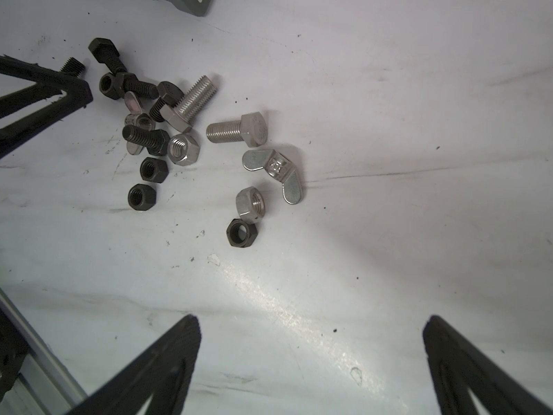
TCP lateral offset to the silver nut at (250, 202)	4.2 cm left
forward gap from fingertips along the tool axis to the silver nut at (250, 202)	8.8 cm
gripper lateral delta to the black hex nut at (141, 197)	15.8 cm left
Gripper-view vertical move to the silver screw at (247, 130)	up
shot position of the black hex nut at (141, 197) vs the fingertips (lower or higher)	higher
